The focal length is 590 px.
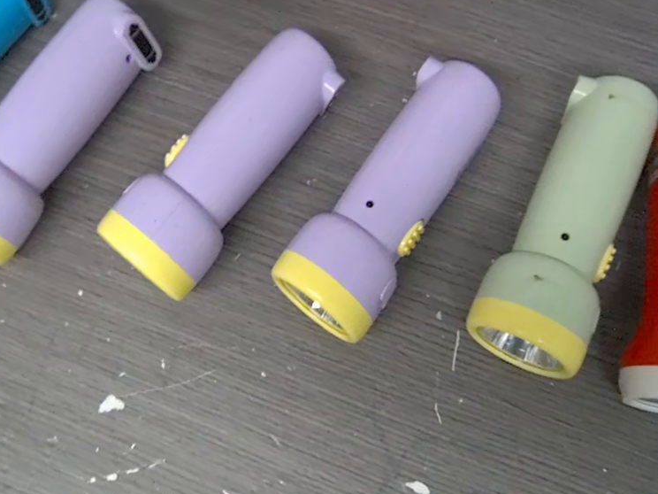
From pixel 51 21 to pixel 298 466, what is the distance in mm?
237

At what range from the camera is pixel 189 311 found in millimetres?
265

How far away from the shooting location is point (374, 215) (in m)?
0.237

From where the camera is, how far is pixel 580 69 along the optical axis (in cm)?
28.9

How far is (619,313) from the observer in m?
0.263

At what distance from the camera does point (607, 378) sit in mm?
258

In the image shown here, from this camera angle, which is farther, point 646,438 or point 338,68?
point 338,68

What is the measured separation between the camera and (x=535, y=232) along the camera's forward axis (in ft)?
0.778

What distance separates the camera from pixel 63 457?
0.253 metres

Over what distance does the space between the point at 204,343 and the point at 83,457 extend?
67 millimetres

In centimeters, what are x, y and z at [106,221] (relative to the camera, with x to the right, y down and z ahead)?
(-9.0, -0.9, 23.6)

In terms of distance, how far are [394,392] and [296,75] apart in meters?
0.133

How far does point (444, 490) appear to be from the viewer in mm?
249

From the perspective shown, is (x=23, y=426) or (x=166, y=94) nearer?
(x=23, y=426)

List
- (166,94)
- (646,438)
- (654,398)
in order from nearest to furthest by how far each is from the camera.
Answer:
(654,398) → (646,438) → (166,94)

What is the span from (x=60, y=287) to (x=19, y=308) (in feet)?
0.067

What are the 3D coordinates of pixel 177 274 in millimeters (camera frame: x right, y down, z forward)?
(-60, 10, 231)

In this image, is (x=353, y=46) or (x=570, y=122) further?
(x=353, y=46)

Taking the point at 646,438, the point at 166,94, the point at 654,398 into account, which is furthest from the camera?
the point at 166,94

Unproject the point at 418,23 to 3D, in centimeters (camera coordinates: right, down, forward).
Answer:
(4.3, -10.3, 29.5)

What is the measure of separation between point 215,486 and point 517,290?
0.145 metres

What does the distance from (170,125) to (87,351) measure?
105 millimetres

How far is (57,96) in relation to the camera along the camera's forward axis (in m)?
0.250
